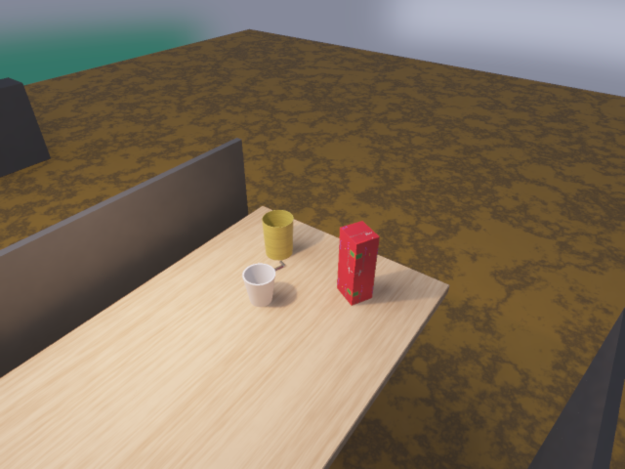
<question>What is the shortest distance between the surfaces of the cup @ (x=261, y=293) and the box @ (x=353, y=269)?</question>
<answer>approx. 15 cm</answer>
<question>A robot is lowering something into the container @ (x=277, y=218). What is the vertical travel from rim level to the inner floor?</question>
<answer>approx. 11 cm</answer>
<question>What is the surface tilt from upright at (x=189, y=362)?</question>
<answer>approx. 90°</answer>
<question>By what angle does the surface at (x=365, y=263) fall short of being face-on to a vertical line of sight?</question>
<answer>approx. 90°</answer>
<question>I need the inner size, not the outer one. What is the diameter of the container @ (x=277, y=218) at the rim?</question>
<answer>approx. 8 cm</answer>
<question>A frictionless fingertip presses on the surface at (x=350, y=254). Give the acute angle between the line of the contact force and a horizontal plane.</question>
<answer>approx. 0°</answer>
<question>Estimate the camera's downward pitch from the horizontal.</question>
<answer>approx. 36°</answer>
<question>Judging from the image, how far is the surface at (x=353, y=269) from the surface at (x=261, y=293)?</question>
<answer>approx. 21 cm</answer>
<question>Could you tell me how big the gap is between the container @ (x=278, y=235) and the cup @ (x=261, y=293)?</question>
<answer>approx. 11 cm</answer>
